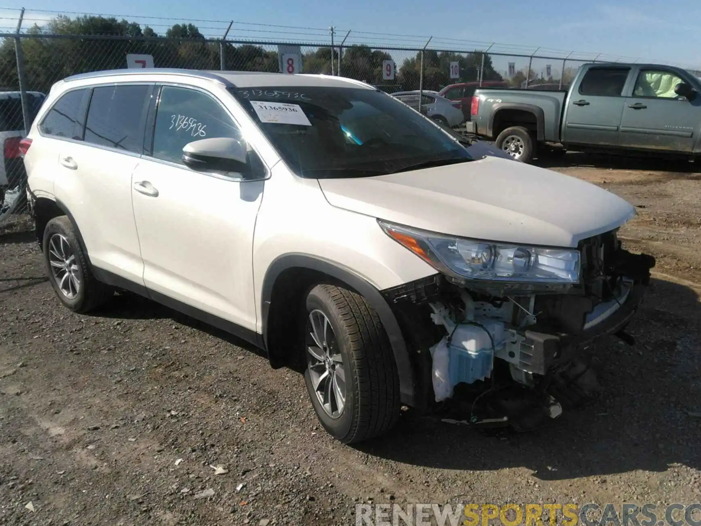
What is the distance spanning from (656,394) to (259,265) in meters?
2.40

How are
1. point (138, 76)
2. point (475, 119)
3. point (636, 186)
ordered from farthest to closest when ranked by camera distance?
1. point (475, 119)
2. point (636, 186)
3. point (138, 76)

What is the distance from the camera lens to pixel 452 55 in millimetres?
18052

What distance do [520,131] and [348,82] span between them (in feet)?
27.4

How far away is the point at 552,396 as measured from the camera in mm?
2916

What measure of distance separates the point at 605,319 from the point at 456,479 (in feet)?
3.47

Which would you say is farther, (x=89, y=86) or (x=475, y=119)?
(x=475, y=119)

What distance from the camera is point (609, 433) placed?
3.24 meters

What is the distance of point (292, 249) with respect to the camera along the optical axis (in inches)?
121

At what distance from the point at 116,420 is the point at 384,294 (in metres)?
1.83

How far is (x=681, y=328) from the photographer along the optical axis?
4417 millimetres

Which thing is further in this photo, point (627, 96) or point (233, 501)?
point (627, 96)

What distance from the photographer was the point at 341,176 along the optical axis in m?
3.28

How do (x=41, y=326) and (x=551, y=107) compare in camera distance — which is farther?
(x=551, y=107)

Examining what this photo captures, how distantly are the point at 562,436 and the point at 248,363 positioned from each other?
6.65ft

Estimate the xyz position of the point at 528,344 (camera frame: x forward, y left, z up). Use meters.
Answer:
(2.62, -0.75, -0.34)

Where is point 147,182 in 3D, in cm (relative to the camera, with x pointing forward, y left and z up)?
(396, 128, 51)

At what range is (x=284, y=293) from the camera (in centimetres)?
330

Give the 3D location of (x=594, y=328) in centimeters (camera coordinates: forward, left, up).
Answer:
(290, -115, -31)

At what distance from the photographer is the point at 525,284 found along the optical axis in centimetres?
262

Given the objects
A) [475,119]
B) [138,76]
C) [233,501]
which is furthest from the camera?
[475,119]

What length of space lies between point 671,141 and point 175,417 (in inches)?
393

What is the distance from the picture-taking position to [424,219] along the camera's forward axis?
8.93ft
